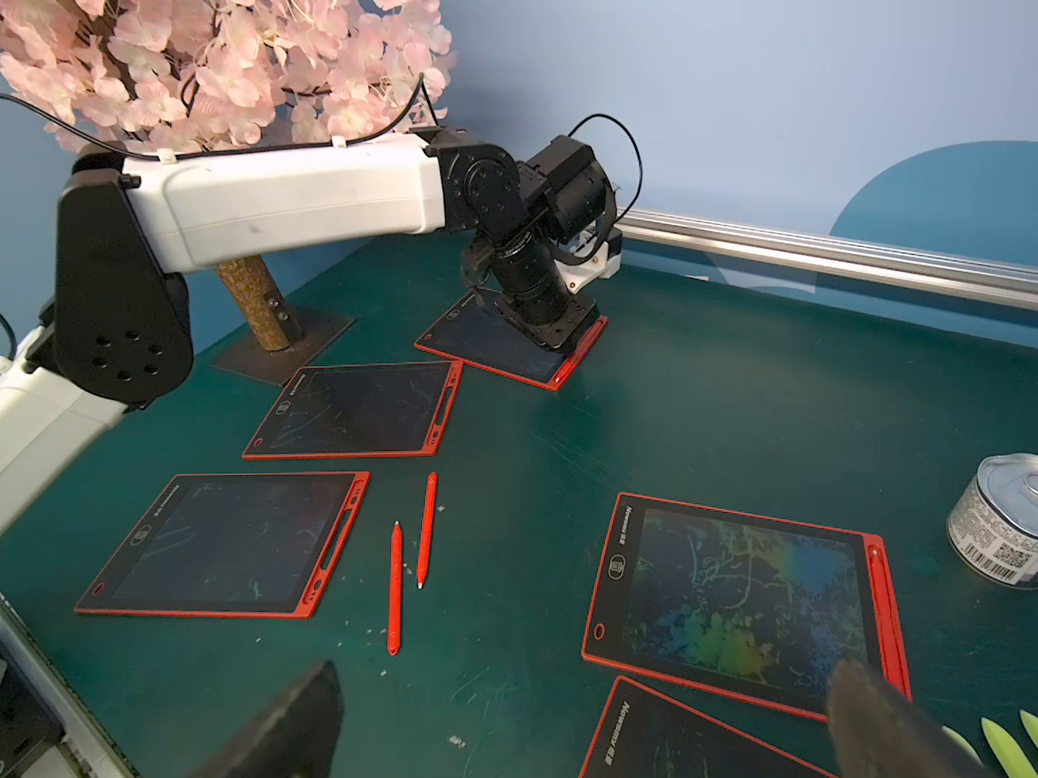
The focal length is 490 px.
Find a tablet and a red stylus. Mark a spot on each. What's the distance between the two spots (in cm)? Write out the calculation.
Tablet: pixel (736, 601), depth ≈ 39.6 cm
Red stylus: pixel (422, 567), depth ≈ 43.8 cm
Offset across the image ≈ 26.5 cm
Depth offset = 43.8 − 39.6 = 4.2 cm
Total distance = √(offset across the image² + depth offset²) = √(26.5² + 4.2²) = 26.8 cm
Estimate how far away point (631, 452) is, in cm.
51.2
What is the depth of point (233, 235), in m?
0.30
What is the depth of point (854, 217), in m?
0.58
